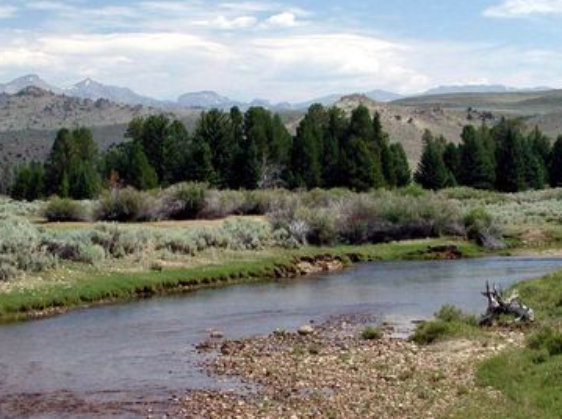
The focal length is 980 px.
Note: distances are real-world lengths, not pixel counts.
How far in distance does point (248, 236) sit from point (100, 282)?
17.6 metres

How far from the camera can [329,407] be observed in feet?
63.5

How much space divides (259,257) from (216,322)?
810 inches

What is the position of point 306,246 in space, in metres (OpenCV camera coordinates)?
(1.52, 2.23, 59.34)

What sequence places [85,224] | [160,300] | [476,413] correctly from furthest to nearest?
[85,224] > [160,300] > [476,413]

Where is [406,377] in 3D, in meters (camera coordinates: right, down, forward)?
(2.77, 3.72, 21.51)

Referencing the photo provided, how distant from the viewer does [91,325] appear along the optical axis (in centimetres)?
3189

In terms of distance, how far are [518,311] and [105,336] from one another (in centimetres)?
1227

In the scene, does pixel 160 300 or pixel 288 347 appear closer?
pixel 288 347

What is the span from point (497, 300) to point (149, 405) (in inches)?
484

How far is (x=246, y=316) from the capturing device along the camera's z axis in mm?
34393

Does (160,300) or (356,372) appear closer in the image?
(356,372)

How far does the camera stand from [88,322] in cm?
3261

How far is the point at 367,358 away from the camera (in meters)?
24.3

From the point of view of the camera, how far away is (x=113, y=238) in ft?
158

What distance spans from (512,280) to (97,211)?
33.8m

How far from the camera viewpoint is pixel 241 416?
1913cm

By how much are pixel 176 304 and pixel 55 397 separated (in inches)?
661

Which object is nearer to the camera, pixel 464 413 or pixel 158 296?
pixel 464 413

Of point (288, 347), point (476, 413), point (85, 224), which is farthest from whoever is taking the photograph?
point (85, 224)

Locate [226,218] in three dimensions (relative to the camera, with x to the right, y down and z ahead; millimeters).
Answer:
(-3867, 617, 69233)

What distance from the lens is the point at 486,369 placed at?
838 inches

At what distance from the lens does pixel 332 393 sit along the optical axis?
2086 centimetres
